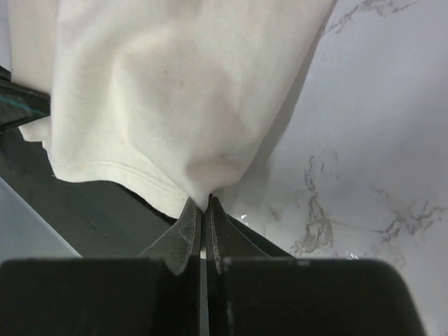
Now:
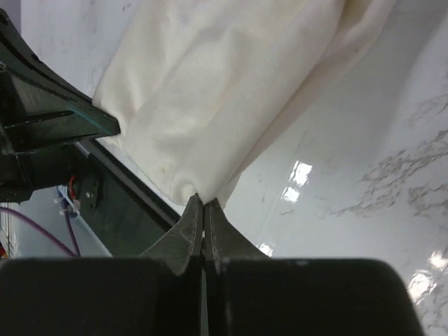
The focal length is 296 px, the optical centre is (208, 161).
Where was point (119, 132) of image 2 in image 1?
moved
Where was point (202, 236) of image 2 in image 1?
on the gripper
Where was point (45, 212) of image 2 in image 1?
out of view
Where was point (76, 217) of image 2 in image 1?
out of view
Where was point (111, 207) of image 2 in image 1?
[14, 143]
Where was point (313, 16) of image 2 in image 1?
out of view
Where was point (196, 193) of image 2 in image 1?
moved
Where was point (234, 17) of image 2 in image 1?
out of view
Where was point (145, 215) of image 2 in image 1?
hidden
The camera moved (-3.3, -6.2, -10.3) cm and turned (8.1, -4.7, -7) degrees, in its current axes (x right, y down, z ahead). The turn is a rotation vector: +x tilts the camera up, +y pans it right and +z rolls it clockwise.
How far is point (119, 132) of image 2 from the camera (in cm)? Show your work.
Match in image 1: it moved, so can't triangulate
Depth: about 23.8 cm
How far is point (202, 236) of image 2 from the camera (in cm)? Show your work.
Match in image 1: it moves with the camera, so can't triangulate
Depth: about 9.5 cm
